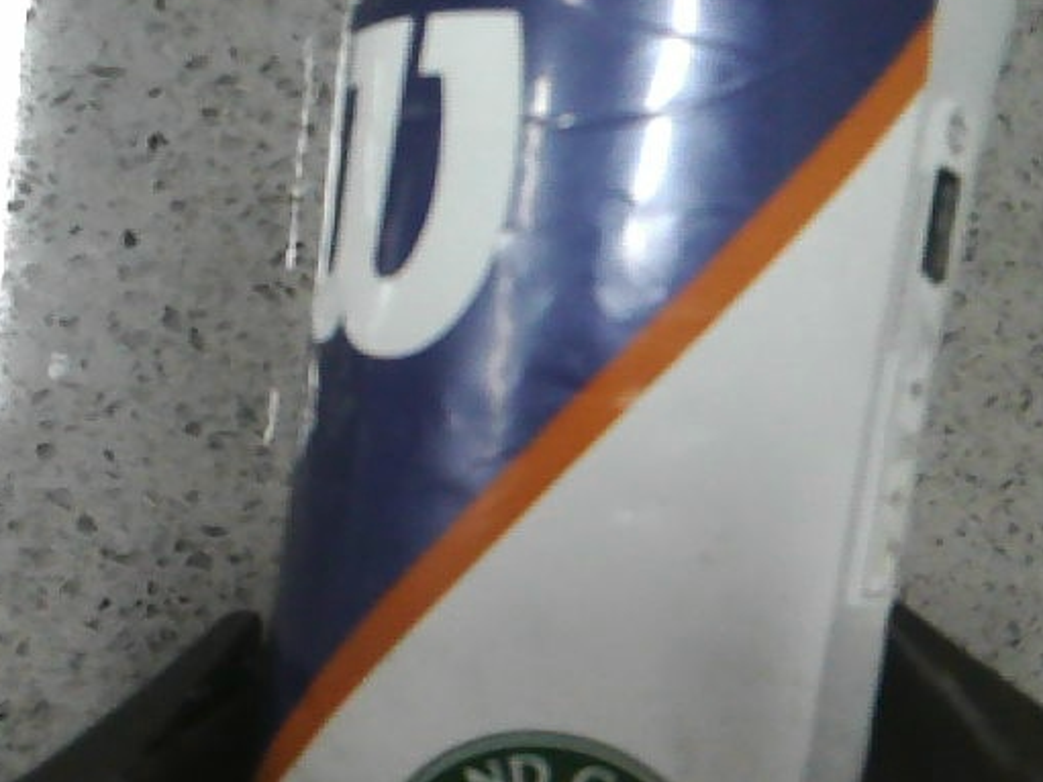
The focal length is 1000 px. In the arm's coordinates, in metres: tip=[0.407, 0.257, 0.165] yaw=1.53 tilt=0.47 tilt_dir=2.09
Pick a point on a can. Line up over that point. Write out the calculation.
Can: pixel (652, 178)
Where the gripper would land: (560, 677)
Error right in the image ~ -0.008 m (as if seen from straight overhead; perspective puts the point's pixel right of the landing spot)
Error up in the image ~ 0.053 m
Image right, in the arm's axes = (cos(yaw), sin(yaw)) = (cos(1.53), sin(1.53)) = (0.041, 0.999)
Image up, in the arm's axes = (-sin(yaw), cos(yaw)) = (-0.999, 0.041)
Move = error right * image right + error up * image up = -0.008 * (0.041, 0.999) + 0.053 * (-0.999, 0.041) = (-0.053, -0.006) m
Target = tip + move = (0.407, 0.257) + (-0.053, -0.006) = (0.354, 0.251) m
Length of the move = sqrt((-0.053)**2 + (-0.006)**2) = 0.053 m
Lined up to begin with (within 0.02 m)? 0.053 >= 0.02, so no
